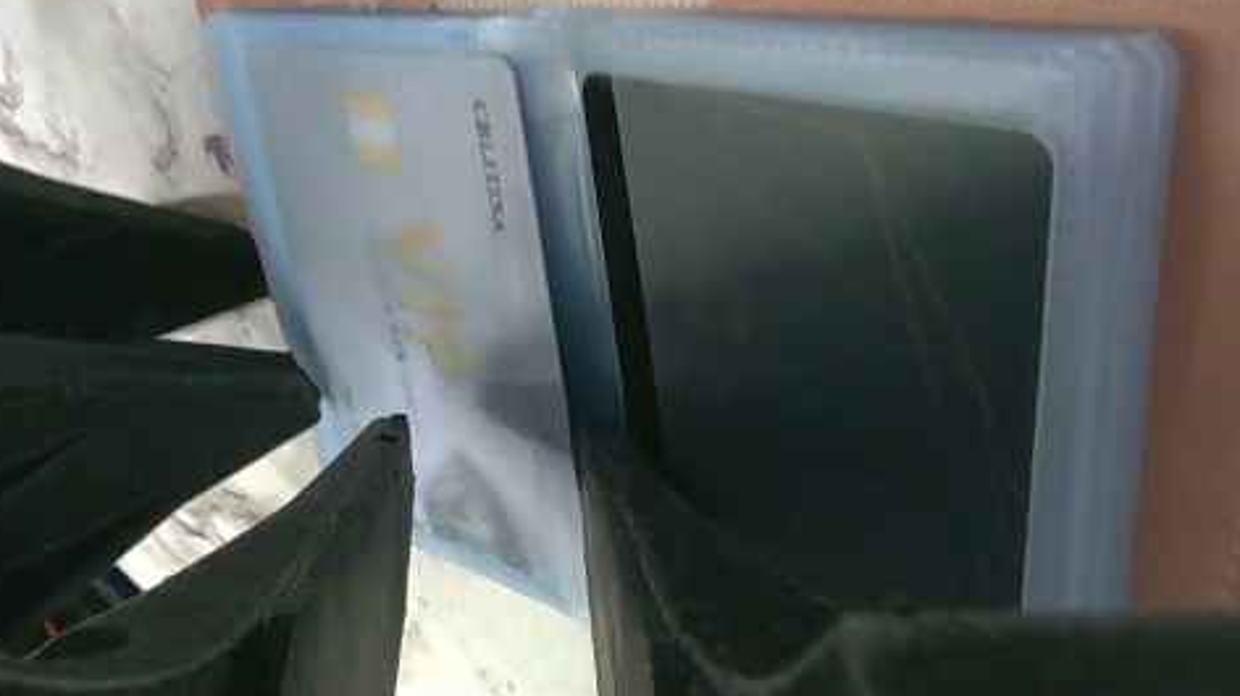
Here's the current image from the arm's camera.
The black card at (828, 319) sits 10.4 cm from the camera.
